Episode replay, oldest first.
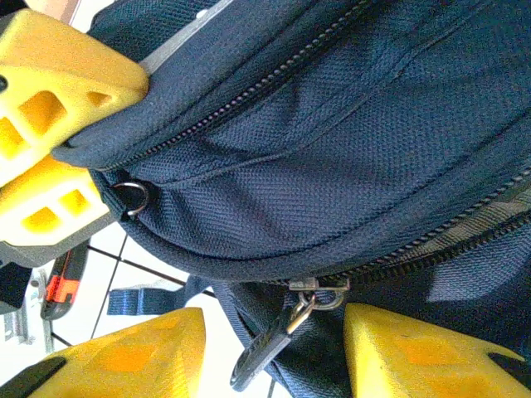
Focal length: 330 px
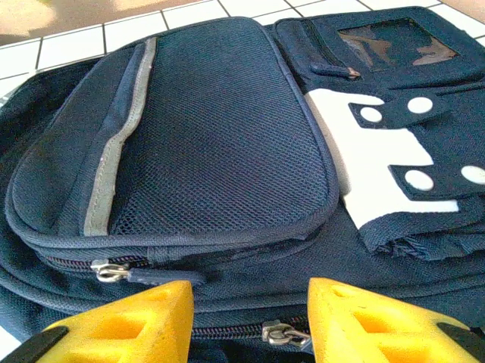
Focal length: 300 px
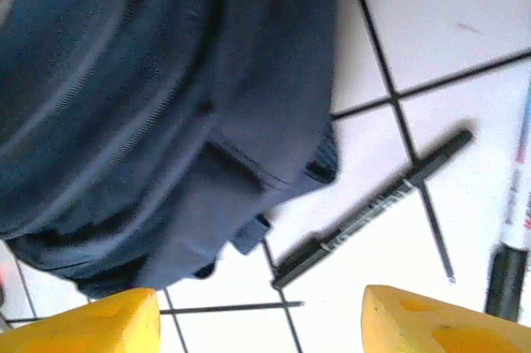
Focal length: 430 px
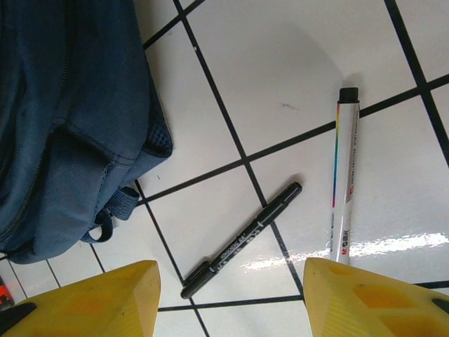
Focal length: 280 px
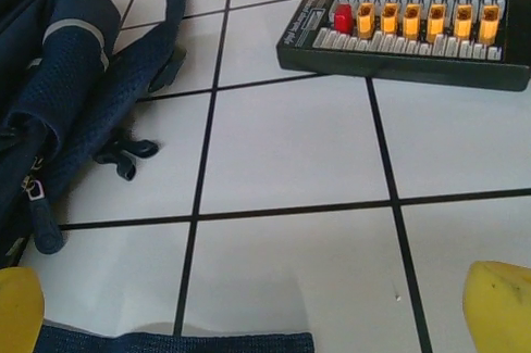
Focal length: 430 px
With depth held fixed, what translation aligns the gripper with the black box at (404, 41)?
9.5 centimeters to the right and 0.6 centimeters up in the gripper's frame.
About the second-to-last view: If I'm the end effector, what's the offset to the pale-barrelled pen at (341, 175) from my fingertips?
Move 6.2 centimeters to the right, 0.2 centimeters up and 6.7 centimeters forward.
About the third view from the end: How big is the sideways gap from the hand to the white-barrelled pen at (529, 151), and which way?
Looks like 11.6 centimeters to the right.
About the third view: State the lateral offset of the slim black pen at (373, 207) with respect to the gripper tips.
Something like 6.0 centimeters to the right.
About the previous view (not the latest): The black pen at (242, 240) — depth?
Estimated at 18.7 centimeters.
